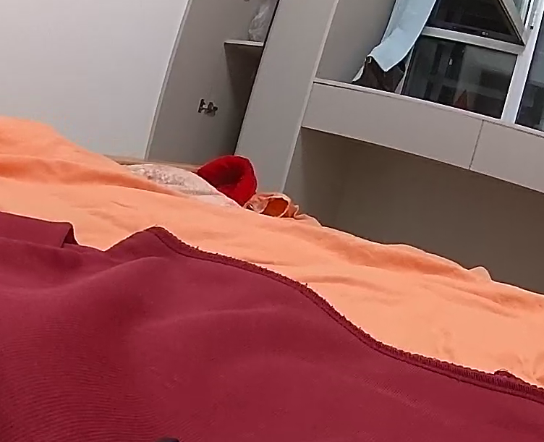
The additional distance from the camera to pixel 511,108, beyond pixel 485,359, is 1.98 m.
Pixel 336,399 and pixel 379,370 sit about 0.06 m from each other.
Pixel 516,87 lies at roughly 2.34 m from the camera.
With pixel 33,23 set to zero depth, pixel 333,114 sits at 0.40 m.
Of pixel 336,399 and pixel 379,370, nearest the camera position is pixel 336,399.
